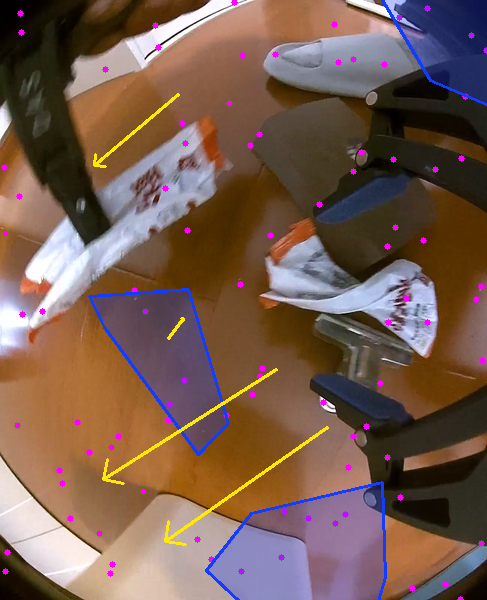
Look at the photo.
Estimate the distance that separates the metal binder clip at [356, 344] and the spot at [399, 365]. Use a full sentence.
In the real scene, the metal binder clip at [356, 344] and the spot at [399, 365] are separated by 0.040 metres, point to point.
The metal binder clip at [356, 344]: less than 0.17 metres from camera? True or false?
true
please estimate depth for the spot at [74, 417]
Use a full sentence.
From the viewpoint of this photo, the spot at [74, 417] is 0.170 metres away.
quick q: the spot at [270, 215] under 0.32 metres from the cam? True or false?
true
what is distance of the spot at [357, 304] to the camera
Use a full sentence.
The camera is separated from the spot at [357, 304] by 0.111 metres.
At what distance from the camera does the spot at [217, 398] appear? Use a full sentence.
The spot at [217, 398] is at a depth of 0.152 metres.
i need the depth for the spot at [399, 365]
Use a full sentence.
By my estimate, the spot at [399, 365] is 0.132 metres from the camera.
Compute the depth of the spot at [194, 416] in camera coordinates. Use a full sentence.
The spot at [194, 416] is at a depth of 0.154 metres.
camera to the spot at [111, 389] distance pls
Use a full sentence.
The camera is separated from the spot at [111, 389] by 0.164 metres.
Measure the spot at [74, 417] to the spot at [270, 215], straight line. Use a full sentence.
Taking depth into account, the spot at [74, 417] and the spot at [270, 215] are 0.281 metres apart.
